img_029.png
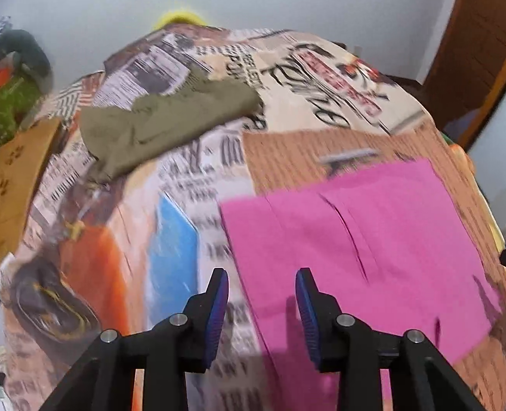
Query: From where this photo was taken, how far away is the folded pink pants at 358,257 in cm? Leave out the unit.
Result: 19.4
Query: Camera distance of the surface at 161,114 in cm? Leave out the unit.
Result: 37.2
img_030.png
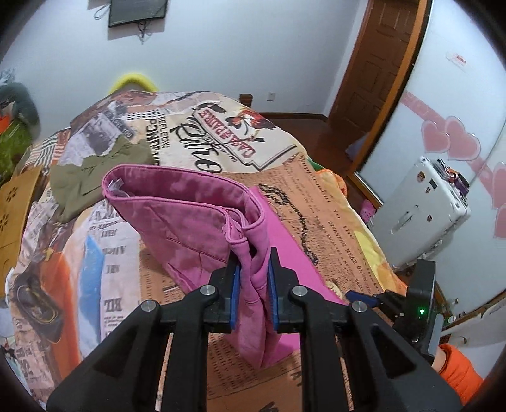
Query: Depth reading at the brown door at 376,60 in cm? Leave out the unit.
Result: 127.7
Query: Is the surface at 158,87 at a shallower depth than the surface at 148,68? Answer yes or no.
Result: no
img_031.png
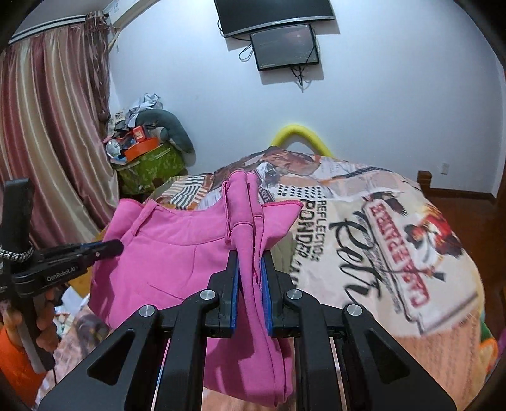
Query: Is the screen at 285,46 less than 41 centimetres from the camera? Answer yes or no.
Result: no
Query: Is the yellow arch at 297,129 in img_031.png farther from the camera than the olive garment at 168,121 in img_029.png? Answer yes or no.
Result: yes
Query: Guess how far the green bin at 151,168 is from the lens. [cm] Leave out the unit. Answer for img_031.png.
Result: 133.6
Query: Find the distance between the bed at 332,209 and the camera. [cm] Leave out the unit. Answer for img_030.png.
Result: 42.6
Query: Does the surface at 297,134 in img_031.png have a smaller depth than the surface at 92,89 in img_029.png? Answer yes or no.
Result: no
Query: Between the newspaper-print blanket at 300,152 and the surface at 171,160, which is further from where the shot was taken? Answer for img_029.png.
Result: newspaper-print blanket at 300,152
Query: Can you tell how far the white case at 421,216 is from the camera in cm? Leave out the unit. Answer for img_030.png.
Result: 66.4
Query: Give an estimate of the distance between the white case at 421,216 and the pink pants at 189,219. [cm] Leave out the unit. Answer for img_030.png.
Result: 99.0
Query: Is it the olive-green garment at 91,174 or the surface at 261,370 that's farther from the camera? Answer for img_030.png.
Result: olive-green garment at 91,174
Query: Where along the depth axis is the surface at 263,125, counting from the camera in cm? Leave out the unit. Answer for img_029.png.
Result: 36.0
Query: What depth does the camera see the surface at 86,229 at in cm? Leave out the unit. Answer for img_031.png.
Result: 117.6
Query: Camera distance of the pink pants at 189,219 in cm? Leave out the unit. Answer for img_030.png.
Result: 11.9
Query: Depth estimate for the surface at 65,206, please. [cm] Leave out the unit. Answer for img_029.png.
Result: 27.4
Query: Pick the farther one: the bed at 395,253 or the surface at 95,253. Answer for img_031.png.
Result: bed at 395,253
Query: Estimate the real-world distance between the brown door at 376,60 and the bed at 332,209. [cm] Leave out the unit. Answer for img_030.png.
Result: 201.7
